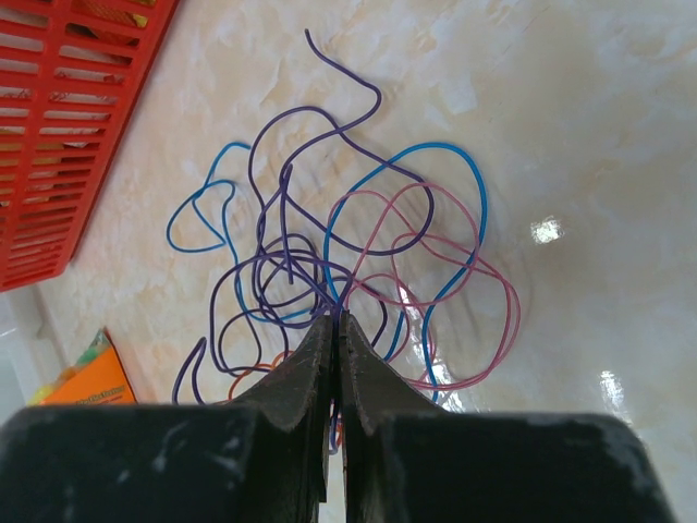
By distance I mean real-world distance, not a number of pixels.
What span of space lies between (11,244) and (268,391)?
1.206ft

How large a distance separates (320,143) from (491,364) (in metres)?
0.128

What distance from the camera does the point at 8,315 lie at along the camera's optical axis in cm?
48.5

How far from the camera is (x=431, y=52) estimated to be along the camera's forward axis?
0.167m

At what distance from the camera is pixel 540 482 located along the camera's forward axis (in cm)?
3.1

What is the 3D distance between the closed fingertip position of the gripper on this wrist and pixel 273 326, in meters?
0.114

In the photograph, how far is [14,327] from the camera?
0.483 meters

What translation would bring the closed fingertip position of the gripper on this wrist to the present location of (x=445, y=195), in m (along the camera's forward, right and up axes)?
(0.024, 0.043, 0.048)

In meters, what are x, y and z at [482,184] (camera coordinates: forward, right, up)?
(0.163, 0.052, 0.031)

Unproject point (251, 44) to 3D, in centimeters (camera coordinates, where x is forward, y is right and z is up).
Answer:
(22.6, -5.2, 11.8)

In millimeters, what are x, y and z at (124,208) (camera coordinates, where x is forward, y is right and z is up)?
(344, -182, 46)

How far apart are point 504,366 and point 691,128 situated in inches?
3.96

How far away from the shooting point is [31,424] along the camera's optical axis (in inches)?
1.32

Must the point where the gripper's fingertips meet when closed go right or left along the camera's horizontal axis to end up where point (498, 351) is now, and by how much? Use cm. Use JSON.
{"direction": "right", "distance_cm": 6.4}

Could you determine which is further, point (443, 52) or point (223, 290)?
point (223, 290)

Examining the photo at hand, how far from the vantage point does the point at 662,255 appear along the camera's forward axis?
13.2cm

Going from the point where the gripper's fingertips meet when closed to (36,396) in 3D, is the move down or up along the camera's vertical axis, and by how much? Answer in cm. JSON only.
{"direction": "down", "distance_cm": 8.9}

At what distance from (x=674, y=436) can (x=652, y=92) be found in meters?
0.110

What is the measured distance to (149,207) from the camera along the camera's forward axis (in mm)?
319

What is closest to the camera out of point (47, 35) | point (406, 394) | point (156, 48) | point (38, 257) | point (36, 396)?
point (406, 394)

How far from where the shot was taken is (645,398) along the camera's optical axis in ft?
0.464

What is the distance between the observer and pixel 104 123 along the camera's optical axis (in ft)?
0.953

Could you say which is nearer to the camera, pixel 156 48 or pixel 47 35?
pixel 47 35

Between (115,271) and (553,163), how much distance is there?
36.0 centimetres

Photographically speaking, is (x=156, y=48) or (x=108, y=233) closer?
(x=156, y=48)

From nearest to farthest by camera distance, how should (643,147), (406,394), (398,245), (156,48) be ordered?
(406,394), (643,147), (398,245), (156,48)

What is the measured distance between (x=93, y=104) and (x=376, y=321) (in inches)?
9.13
